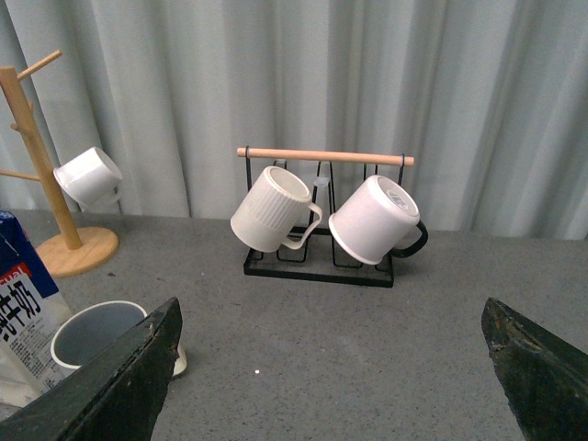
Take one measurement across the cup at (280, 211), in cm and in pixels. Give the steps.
Real span: about 11.5 cm
Edges: (255, 249), (301, 181)
Apparent span = sqrt((301 - 255)^2 + (249 - 181)^2) = 82 px
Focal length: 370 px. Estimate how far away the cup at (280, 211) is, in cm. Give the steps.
Distance = focal length * real span / apparent span = 370 * 11.5 / 82 = 51.9 cm
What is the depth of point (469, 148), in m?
0.60
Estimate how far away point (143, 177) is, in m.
0.67
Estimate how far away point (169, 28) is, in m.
0.56
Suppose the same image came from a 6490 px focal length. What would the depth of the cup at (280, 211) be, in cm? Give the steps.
Distance = focal length * real span / apparent span = 6490 * 11.5 / 82 = 910.2 cm
